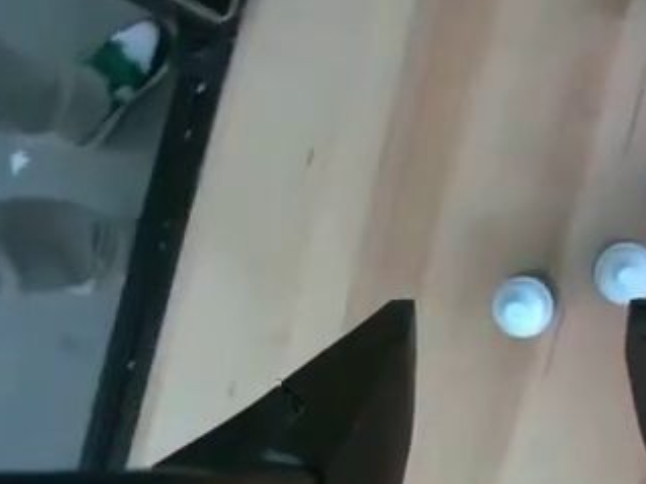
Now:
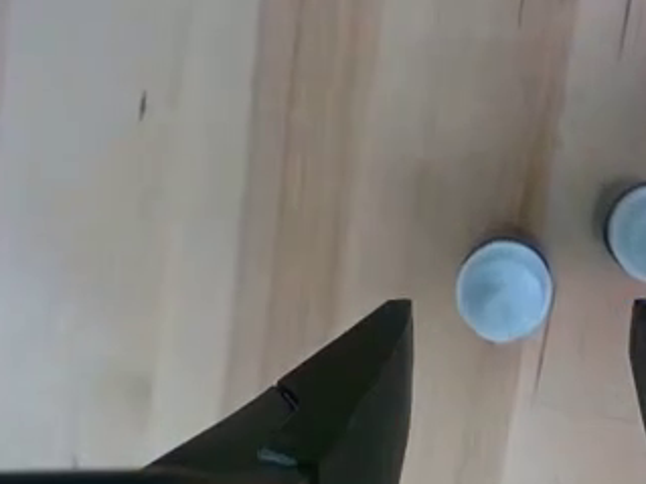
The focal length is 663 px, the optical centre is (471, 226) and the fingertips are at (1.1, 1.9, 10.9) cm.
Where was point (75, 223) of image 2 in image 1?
[256, 229]
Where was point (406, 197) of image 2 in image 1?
[471, 236]
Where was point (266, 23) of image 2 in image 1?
[395, 112]
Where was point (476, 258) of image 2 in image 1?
[508, 283]
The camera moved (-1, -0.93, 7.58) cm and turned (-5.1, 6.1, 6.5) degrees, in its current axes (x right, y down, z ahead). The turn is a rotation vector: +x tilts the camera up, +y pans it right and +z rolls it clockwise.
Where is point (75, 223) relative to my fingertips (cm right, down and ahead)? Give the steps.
Match in image 1: (256, 229)
Lens distortion: small
With the camera's turn undone = (256, 229) rotated by (5.1, -6.1, -6.5) degrees = (173, 198)
Disparity in x = 173 - 75 = 98 px
Pixels from centre = 173 - 471 = -298 px
Depth = (focal length · move right - pixels from centre · move ahead) / disparity = (663 · (-1) - (-298) · 7.58) / 98 = (-663 - (-2258.84)) / 98 = 1595.84 / 98 = 16.3 cm
Right of the camera = (x - centre x) · depth / focal length = (75 - 471) · 16.3 / 663 = -9.7 cm
Down from the camera = (y - centre y) · depth / focal length = (223 - 226) · 16.3 / 663 = -0.1 cm
Offset = (right, down, depth) - fingertips = (-9.7, -0.1, 16.3) - (1.1, 1.9, 10.9) = (-10.8, -2.0, 5.4) cm
Between the fingers? no
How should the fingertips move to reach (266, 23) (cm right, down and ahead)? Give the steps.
Match in image 1: (395, 112)
Lens distortion: small
With the camera's turn undone = (395, 112) rotated by (5.1, -6.1, -6.5) degrees = (304, 61)
Disparity in x = 304 - 266 = 38 px
Pixels from centre = 304 - 471 = -167 px
Depth = (focal length · move right - pixels from centre · move ahead) / disparity = (663 · (-1) - (-167) · 7.58) / 38 = (-663 - (-1265.86)) / 38 = 602.86 / 38 = 15.9 cm
Right of the camera = (x - centre x) · depth / focal length = (266 - 471) · 15.9 / 663 = -4.9 cm
Down from the camera = (y - centre y) · depth / focal length = (23 - 226) · 15.9 / 663 = -4.9 cm
Offset = (right, down, depth) - fingertips = (-4.9, -4.9, 15.9) - (1.1, 1.9, 10.9) = (-6.0, -6.8, 5.0) cm
Between the fingers? no
